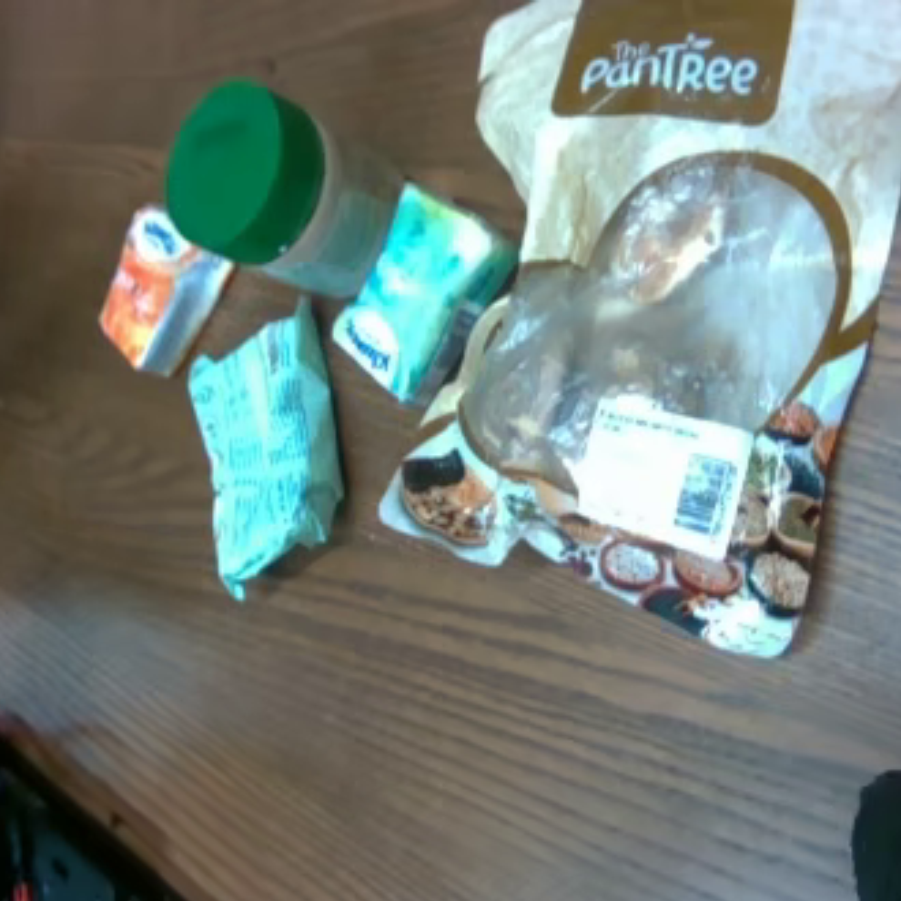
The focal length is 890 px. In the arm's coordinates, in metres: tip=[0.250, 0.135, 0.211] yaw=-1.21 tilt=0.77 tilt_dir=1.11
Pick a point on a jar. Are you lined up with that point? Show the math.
Jar: at (282, 195)
Where the gripper would land if it went straight down: (825, 662)
Offset right in the picture ≈ -0.165 m
Offset up in the picture ≈ 0.166 m
Picture right, in the arm's axes = (cos(yaw), sin(yaw)) = (cos(-1.21), sin(-1.21)) = (0.353, -0.936)
Picture up, in the arm's axes = (-sin(yaw), cos(yaw)) = (0.936, 0.353)
Move = offset right × picture right + offset up × picture up = -0.165 × (0.353, -0.936) + 0.166 × (0.936, 0.353) = (0.097, 0.213) m
Goal = tip + move = (0.250, 0.135) + (0.097, 0.213) = (0.347, 0.348) m
Length of the move = √(0.097² + 0.213²) = 0.234 m
Lined up (within 0.02 m)? 0.234 ≥ 0.02, so no
